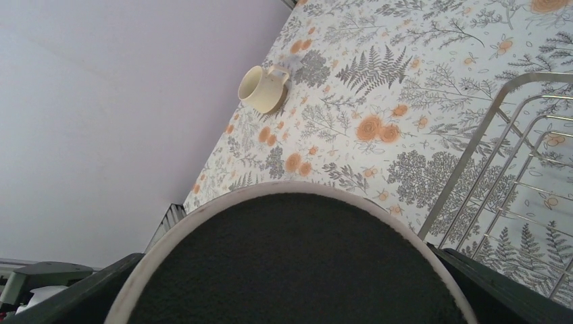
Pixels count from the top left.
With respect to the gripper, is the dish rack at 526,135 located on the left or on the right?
Pretty sure it's right.

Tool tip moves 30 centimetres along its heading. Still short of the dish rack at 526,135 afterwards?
no

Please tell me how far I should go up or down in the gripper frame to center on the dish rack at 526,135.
Go 3.4 centimetres down.

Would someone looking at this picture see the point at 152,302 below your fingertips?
Yes.

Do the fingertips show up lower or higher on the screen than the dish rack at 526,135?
In the camera image, the fingertips appear lower than the dish rack at 526,135.

